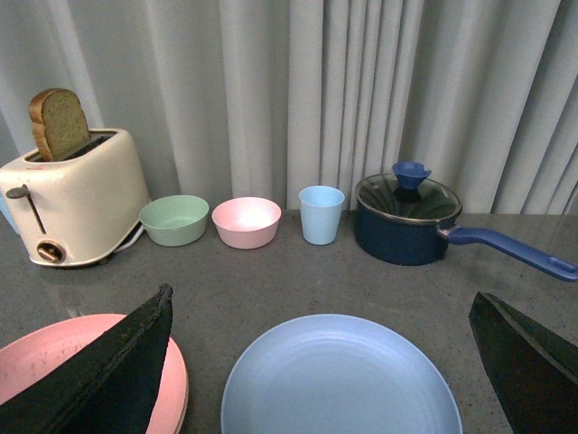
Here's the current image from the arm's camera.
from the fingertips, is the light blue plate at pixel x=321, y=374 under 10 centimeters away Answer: Nope.
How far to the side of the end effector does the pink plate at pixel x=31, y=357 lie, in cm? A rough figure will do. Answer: It's 29 centimeters to the left.
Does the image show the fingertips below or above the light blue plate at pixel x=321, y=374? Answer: The fingertips appear above the light blue plate at pixel x=321, y=374 in the image.
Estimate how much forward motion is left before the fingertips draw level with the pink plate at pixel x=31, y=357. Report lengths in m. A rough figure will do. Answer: 0.18 meters or so.
